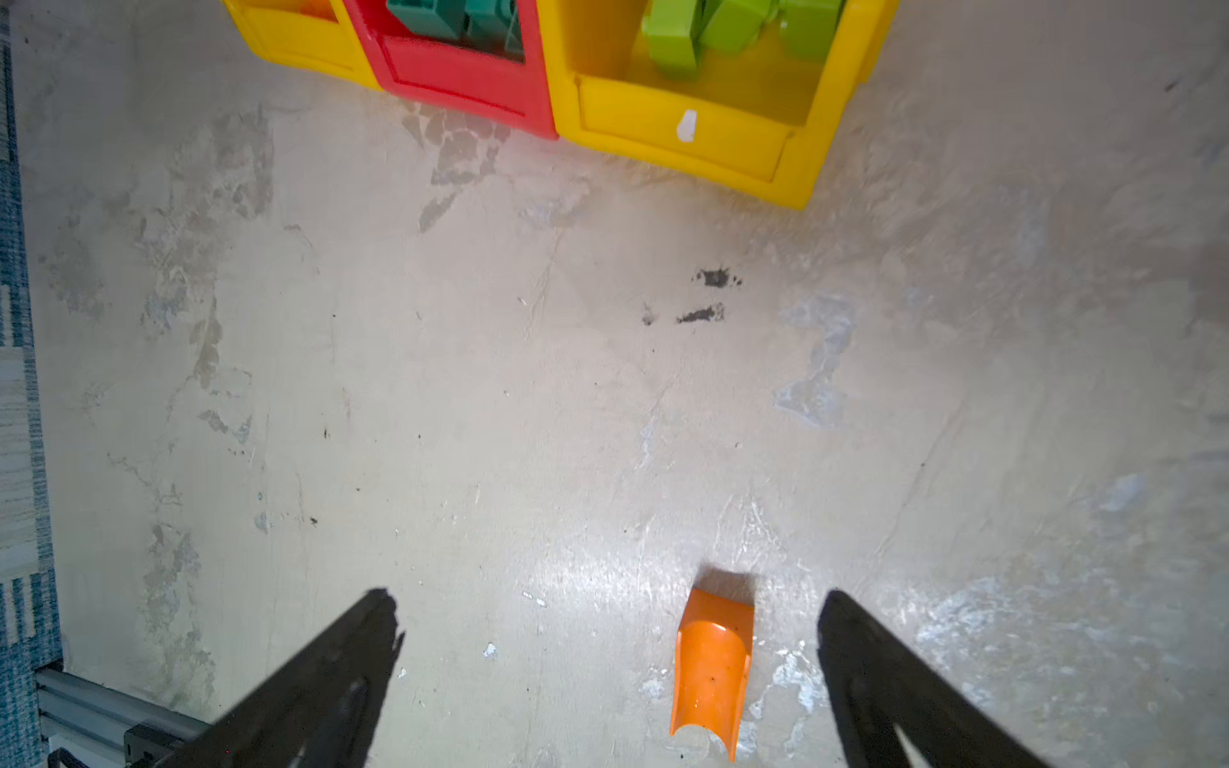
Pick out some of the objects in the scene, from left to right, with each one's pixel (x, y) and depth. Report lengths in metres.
yellow plastic bin: [315, 35]; 0.250 m
red plastic bin: [515, 94]; 0.210 m
orange plastic block: [714, 648]; 0.196 m
yellow plastic bin: [762, 121]; 0.163 m

